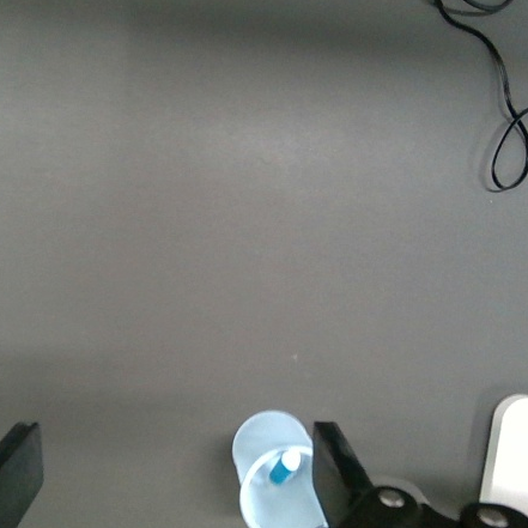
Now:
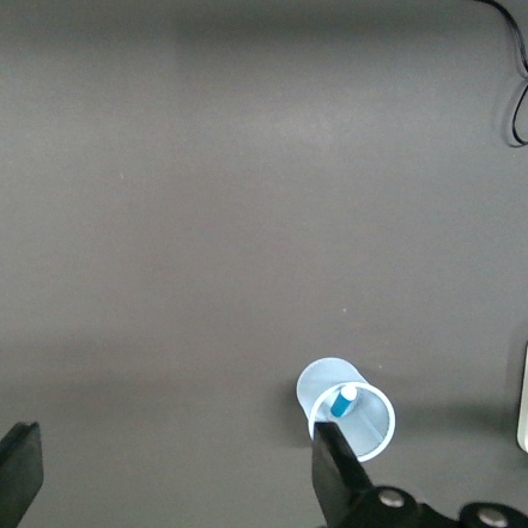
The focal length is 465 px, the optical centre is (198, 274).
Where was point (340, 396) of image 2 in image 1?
[280, 463]
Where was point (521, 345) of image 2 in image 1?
[487, 412]
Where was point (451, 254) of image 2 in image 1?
[418, 303]
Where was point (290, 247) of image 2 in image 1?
[239, 278]
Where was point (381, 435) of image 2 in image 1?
hidden
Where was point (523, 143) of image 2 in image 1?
[502, 188]
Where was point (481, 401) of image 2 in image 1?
[440, 474]
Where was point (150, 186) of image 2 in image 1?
[81, 190]
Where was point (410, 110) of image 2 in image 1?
[384, 138]
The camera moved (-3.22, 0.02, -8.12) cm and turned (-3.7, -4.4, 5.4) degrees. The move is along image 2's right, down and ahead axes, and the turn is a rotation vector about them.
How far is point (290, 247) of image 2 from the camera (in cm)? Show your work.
Same point in image 1: (239, 278)
Lens distortion: small
Without the rotation = (239, 278) rotated by (3.7, 4.4, -5.4) degrees = (274, 242)
Shift in x = 274 - 290 = -16 px
Pixels from centre = 274 - 198 = 76 px
Depth = (focal length * move right - pixels from centre * move ahead) / shift = (465 * (-3.22) - 76 * (-8.12)) / (-16) = (-1497.3 - (-617.12)) / (-16) = -880.18 / (-16) = 55.0 cm
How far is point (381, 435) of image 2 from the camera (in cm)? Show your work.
Same point in image 1: hidden, so can't triangulate
Depth by eye ~ 48.7 cm
